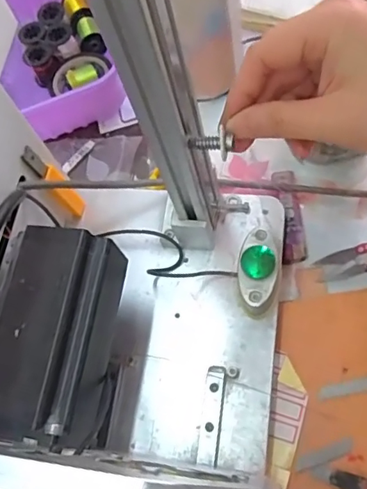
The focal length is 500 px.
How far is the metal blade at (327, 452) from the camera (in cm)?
33.0
